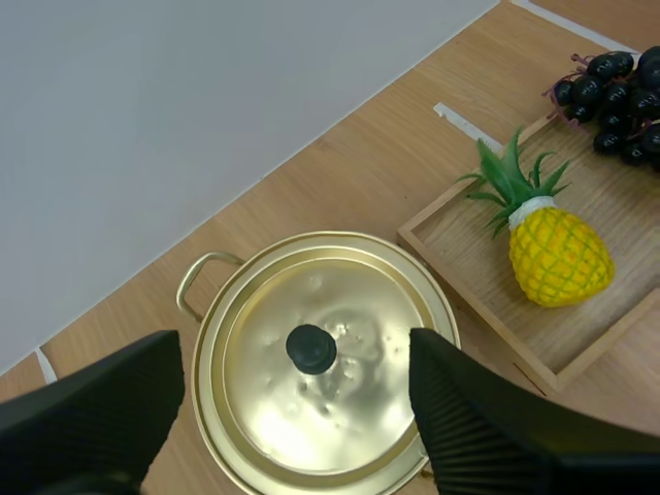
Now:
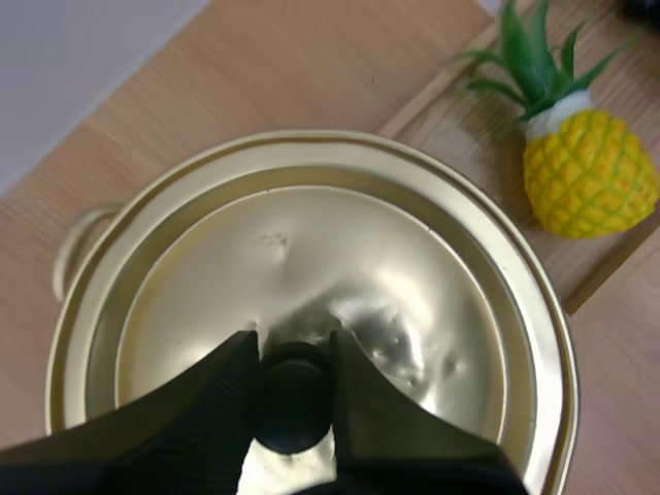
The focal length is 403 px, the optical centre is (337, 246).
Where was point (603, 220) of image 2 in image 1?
[562, 285]
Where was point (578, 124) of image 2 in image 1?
[537, 216]
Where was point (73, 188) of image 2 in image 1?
[196, 258]
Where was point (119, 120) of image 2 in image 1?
[233, 217]
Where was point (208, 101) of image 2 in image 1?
[291, 207]
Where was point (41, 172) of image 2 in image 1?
[180, 247]
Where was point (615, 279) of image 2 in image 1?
[598, 347]
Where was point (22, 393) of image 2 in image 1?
hidden
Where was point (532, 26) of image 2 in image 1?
[506, 156]
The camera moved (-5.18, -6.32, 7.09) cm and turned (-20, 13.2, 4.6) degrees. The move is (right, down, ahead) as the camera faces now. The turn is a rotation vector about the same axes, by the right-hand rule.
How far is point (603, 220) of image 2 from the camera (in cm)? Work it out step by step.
Match in image 1: (562, 285)
Lens distortion: small
Without the rotation = (562, 285) rotated by (20, -13.2, -4.6) degrees = (454, 131)
Disparity in x = 454 − 603 = -149 px
Pixels from centre = 454 − 337 = 117 px
Depth = (focal length × move right − pixels from centre × move ahead) ÷ disparity = (403 × (-5.18) − 117 × 7.09) ÷ (-149) = (-2087.54 − 829.53) ÷ (-149) = -2917.07 ÷ (-149) = 19.6 cm
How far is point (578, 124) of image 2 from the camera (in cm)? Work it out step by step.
Match in image 1: (537, 216)
Lens distortion: small
Without the rotation = (537, 216) rotated by (20, -13.2, -4.6) degrees = (435, 60)
Disparity in x = 435 − 578 = -143 px
Pixels from centre = 435 − 337 = 98 px
Depth = (focal length × move right − pixels from centre × move ahead) ÷ disparity = (403 × (-5.18) − 98 × 7.09) ÷ (-143) = (-2087.54 − 694.82) ÷ (-143) = -2782.36 ÷ (-143) = 19.5 cm
